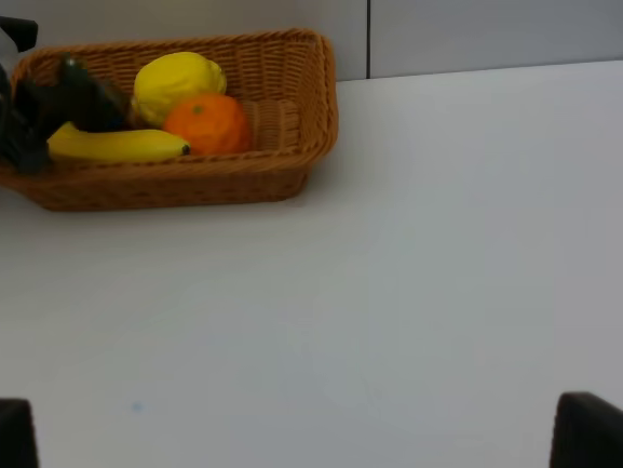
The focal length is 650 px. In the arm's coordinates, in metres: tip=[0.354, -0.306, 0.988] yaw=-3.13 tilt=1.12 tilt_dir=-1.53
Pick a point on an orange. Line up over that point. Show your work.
Orange: pixel (210, 121)
Where the gripper would land: below the picture
Offset right in the picture ≈ -0.071 m
Offset up in the picture ≈ 0.383 m
Picture right, in the arm's axes = (cos(yaw), sin(yaw)) = (cos(-3.13), sin(-3.13)) = (-1.000, -0.012)
Picture up, in the arm's axes = (-sin(yaw), cos(yaw)) = (0.012, -1.000)
Move = offset right * picture right + offset up * picture up = -0.071 * (-1.000, -0.012) + 0.383 * (0.012, -1.000) = (0.076, -0.382) m
New position = tip + move = (0.354, -0.306) + (0.076, -0.382) = (0.430, -0.688) m
Distance to move = sqrt(0.076^2 + (-0.382)^2) = 0.389 m
Lined up before the move (within 0.02 m)? 0.389 >= 0.02, so no
